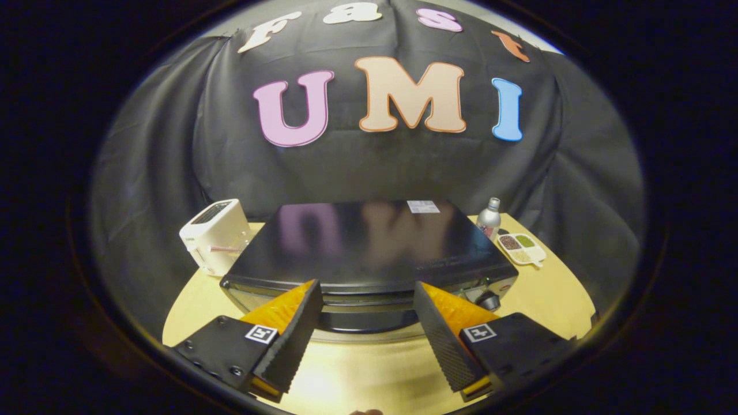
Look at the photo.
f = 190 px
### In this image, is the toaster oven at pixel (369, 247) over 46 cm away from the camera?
No

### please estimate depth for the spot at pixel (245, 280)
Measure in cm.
14.8

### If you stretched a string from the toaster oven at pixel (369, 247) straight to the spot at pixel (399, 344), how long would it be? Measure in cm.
21.2

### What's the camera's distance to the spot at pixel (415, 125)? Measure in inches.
20.4

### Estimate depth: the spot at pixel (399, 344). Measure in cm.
24.1

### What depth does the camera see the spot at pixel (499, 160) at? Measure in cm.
57.6

